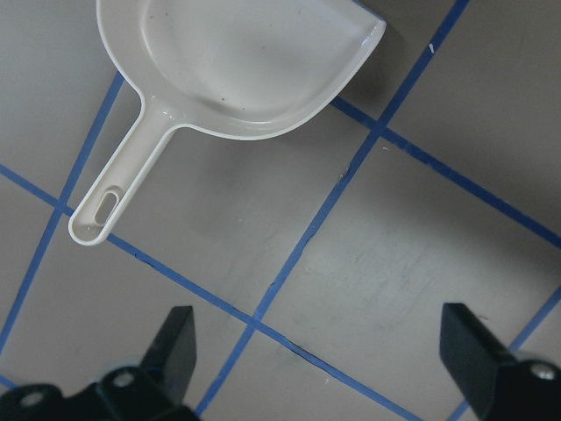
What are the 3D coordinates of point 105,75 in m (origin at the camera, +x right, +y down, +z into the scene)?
(-0.176, -0.129, 0.397)

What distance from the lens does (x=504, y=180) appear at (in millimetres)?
381

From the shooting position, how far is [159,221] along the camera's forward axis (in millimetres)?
423

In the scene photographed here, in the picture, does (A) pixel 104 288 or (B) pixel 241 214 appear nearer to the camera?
(B) pixel 241 214

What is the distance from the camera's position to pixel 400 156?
0.386 metres

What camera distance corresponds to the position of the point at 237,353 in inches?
17.65

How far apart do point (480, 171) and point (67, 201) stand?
414mm

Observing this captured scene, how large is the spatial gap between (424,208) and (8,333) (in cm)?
48.2

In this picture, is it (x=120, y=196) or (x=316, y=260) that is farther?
(x=316, y=260)

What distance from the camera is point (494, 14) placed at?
0.352 m

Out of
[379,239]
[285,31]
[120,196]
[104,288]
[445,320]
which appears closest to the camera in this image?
[445,320]

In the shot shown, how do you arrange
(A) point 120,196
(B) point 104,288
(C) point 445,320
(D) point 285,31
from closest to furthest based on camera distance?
(C) point 445,320
(A) point 120,196
(D) point 285,31
(B) point 104,288

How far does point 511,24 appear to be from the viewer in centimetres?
35.2

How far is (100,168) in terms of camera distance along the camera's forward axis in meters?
0.417

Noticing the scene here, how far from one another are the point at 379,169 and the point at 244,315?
0.676 feet

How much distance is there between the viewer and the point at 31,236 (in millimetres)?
440

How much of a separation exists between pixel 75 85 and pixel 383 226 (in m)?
0.332

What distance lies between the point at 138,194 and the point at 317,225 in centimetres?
18.5

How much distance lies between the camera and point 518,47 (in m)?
0.356

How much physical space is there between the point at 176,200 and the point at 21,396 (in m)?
0.333

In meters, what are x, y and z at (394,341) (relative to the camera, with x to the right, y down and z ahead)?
(0.112, 0.138, 0.428)

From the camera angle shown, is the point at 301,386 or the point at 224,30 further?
the point at 301,386

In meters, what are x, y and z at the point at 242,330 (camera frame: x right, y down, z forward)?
(-0.049, 0.130, 0.441)
